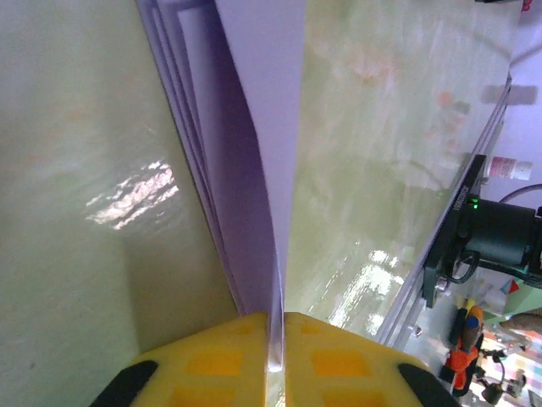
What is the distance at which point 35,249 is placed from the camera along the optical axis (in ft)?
0.158

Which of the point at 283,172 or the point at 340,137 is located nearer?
the point at 283,172

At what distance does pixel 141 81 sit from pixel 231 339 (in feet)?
0.181

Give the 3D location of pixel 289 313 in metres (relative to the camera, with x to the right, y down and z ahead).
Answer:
(0.005, 0.029, 0.087)

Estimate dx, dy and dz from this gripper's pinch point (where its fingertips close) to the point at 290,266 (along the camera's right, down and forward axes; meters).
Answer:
(0.005, -0.009, 0.012)

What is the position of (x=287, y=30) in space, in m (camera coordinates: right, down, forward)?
(0.004, -0.042, 0.080)

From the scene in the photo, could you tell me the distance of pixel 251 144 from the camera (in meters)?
0.079

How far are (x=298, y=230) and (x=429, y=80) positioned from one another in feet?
0.435

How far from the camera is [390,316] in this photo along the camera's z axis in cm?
23.8

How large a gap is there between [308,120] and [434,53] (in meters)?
0.126

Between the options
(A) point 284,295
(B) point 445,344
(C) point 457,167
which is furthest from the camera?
(B) point 445,344

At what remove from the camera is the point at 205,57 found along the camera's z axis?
0.064 metres

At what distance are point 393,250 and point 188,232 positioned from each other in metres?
0.161

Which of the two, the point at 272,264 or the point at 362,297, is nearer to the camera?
the point at 272,264

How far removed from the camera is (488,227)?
321mm

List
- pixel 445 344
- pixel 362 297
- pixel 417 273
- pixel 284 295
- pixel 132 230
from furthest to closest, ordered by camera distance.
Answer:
pixel 445 344 → pixel 417 273 → pixel 362 297 → pixel 284 295 → pixel 132 230

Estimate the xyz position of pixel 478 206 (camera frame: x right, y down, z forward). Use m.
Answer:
(0.213, 0.003, 0.337)

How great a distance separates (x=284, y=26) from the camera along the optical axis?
79 millimetres

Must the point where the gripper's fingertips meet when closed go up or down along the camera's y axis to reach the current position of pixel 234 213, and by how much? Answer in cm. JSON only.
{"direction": "up", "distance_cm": 2.7}

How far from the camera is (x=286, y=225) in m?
0.099

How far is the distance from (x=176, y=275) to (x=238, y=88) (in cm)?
4.3

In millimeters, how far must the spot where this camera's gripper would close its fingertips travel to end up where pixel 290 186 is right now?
35

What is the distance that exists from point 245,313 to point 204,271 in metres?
0.023

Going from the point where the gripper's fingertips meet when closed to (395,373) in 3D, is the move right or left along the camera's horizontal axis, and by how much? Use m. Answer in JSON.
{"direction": "right", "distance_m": 0.021}

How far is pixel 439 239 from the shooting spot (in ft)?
1.008

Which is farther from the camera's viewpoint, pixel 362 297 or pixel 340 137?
pixel 362 297

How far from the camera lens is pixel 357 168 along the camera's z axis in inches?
5.18
